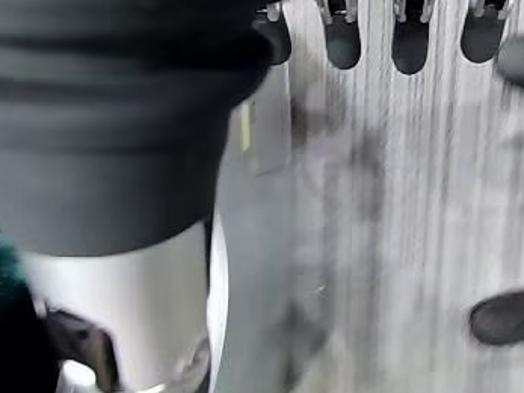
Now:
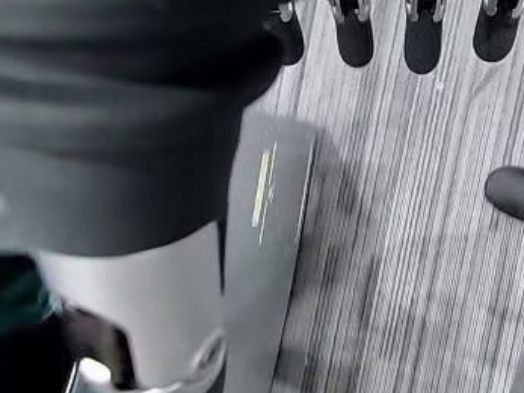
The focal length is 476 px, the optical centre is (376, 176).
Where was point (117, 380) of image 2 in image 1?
on the gripper
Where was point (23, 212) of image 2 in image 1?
on the gripper
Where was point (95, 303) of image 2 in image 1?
on the gripper
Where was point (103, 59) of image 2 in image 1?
on the gripper
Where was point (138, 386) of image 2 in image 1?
on the gripper
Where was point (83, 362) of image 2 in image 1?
on the gripper
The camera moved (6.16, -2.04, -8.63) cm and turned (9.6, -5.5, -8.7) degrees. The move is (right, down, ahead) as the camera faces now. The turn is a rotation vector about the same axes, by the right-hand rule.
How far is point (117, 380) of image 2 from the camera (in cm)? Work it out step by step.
In image 1: it moves with the camera, so can't triangulate
Depth by eye ~ 7.0 cm
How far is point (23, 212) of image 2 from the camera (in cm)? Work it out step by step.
In image 1: it moves with the camera, so can't triangulate
Depth by eye ~ 5.3 cm
